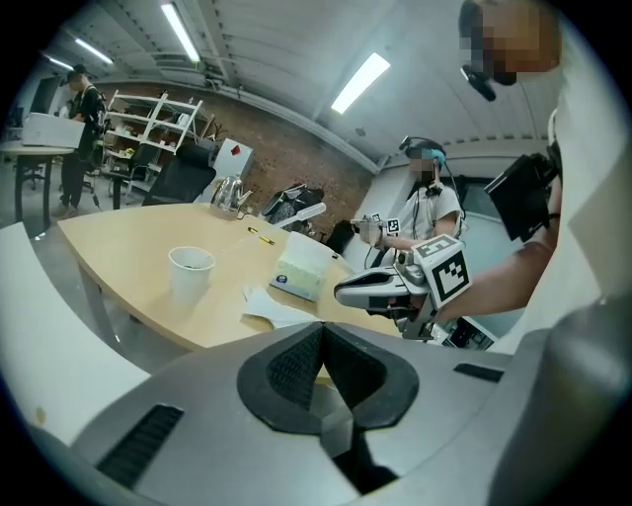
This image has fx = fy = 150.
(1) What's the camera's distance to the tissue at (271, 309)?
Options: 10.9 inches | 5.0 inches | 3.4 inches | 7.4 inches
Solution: 10.9 inches
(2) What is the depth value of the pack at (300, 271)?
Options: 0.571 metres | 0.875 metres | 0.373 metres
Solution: 0.373 metres
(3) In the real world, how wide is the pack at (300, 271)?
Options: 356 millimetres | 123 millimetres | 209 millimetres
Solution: 123 millimetres
